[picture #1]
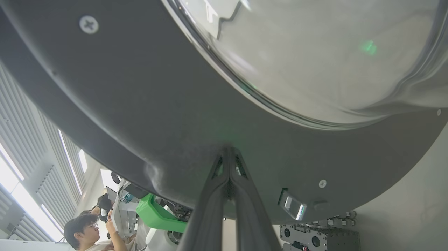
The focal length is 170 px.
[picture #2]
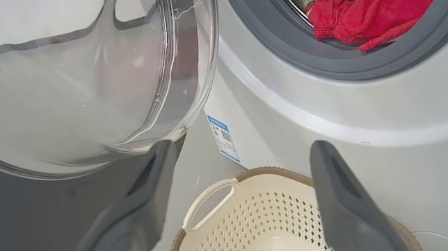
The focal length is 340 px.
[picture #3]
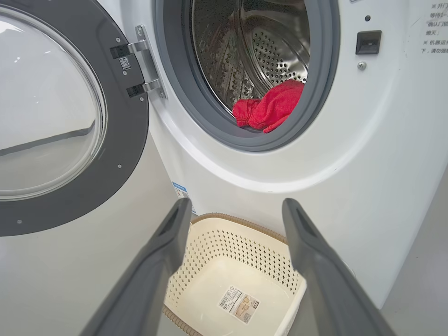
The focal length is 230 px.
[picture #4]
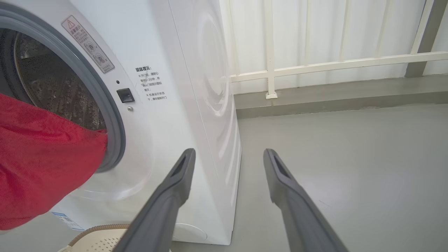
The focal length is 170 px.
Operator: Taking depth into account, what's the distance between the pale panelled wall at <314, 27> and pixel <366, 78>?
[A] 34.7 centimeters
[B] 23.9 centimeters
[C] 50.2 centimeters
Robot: C
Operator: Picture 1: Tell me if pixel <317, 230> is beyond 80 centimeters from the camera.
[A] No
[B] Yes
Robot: A
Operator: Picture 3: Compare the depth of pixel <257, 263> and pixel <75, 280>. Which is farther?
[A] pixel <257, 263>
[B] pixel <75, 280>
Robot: B
